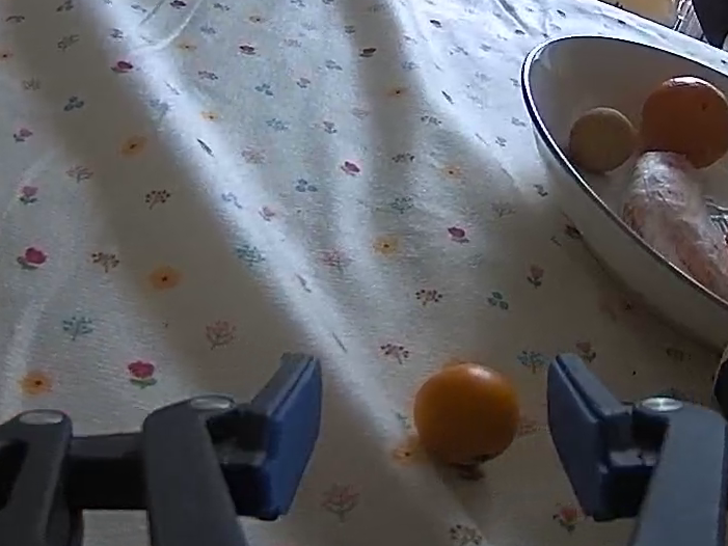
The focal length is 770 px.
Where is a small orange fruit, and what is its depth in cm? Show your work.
Position in the image: (465, 414)
Edge pixels: (417, 446), (511, 385)
Size in pixels = √((511 − 417)² + (446 − 385)²) = 112 px
True size ≈ 2.7 cm
Depth = focal length × true size ÷ size in pixels = 770 × 2.7 ÷ 112 = 18.6 cm
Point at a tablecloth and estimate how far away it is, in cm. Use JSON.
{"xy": [32, 139], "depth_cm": 21.9}
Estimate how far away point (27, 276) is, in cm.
17.7
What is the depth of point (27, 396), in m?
0.152
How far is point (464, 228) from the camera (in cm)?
25.7
